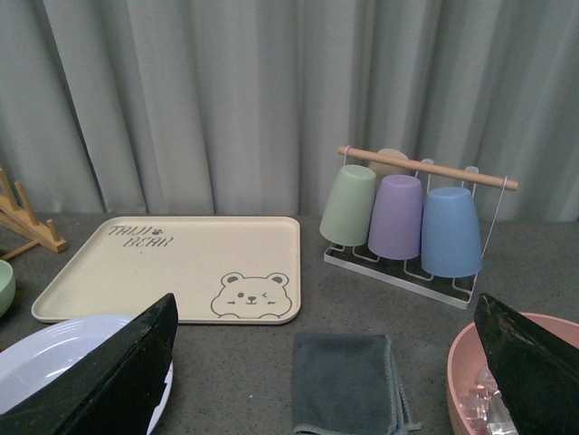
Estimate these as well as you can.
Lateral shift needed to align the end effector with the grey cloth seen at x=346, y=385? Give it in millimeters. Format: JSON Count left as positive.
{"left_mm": -54}
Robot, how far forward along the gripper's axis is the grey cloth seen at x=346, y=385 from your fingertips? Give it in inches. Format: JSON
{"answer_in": 7.0}
